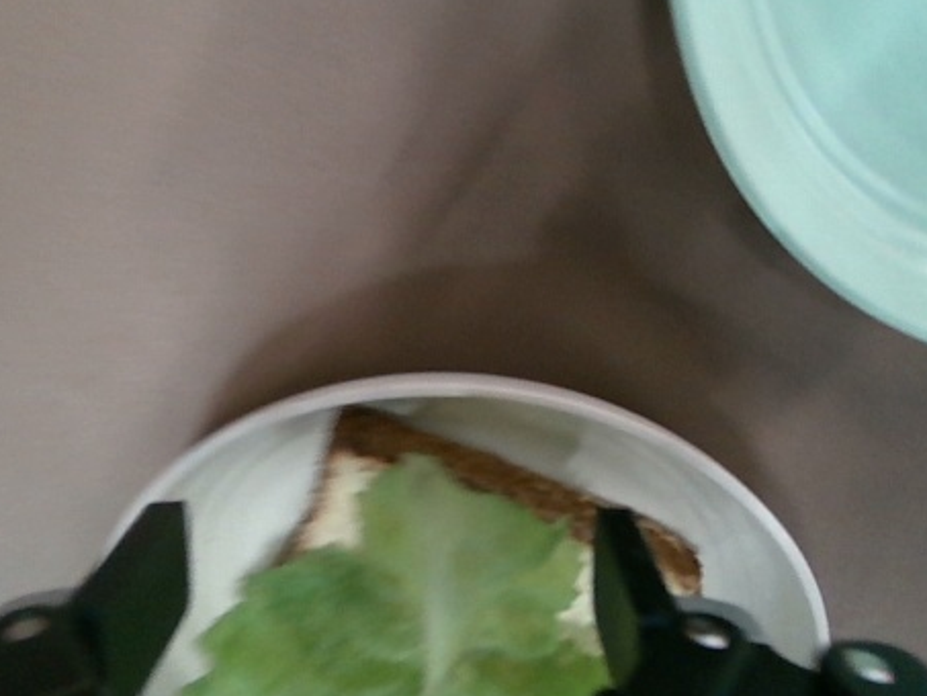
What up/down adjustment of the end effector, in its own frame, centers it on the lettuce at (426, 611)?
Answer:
Down 2.9 cm
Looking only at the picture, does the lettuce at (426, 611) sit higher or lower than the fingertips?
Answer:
Lower
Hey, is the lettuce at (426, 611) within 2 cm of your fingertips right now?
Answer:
No
